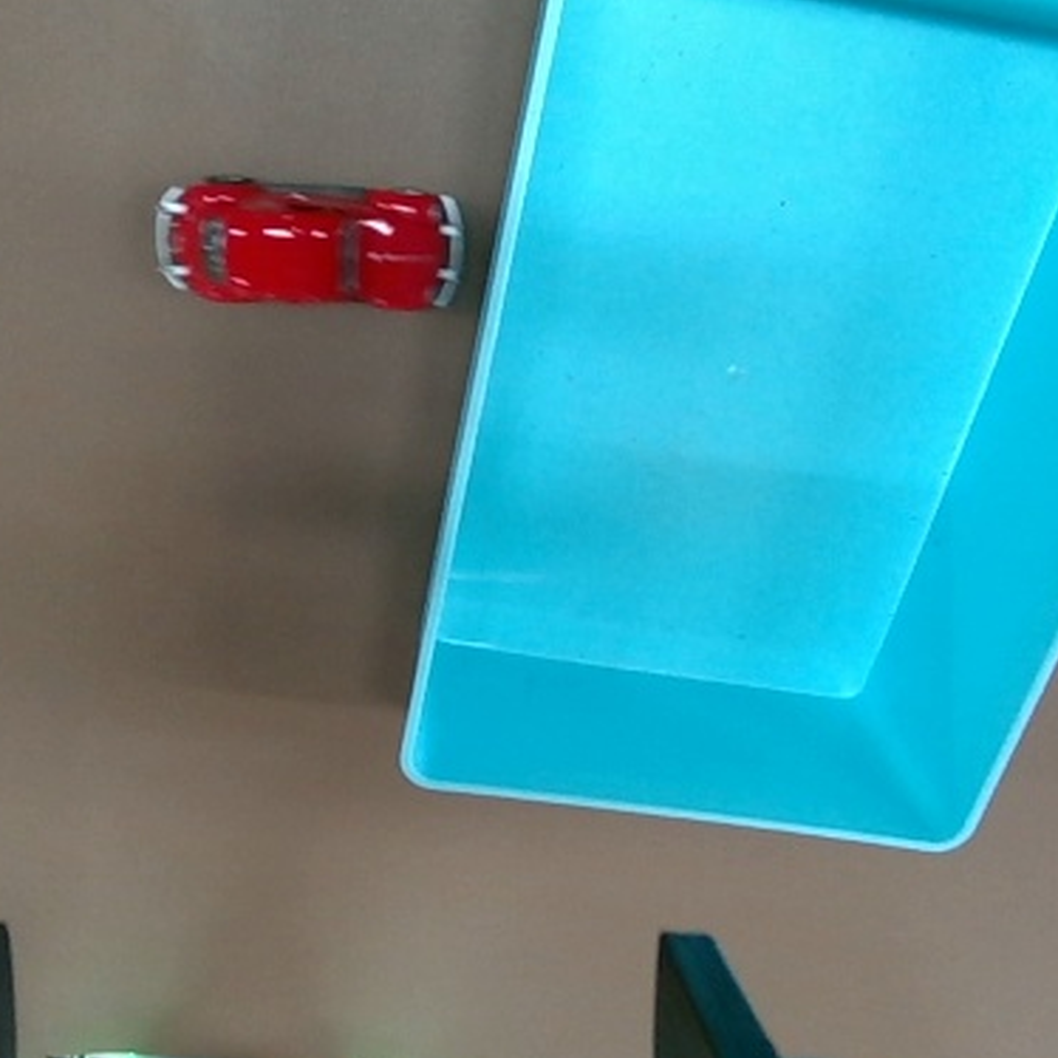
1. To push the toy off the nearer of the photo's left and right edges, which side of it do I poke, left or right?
Right.
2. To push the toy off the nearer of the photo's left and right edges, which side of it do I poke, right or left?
Right.
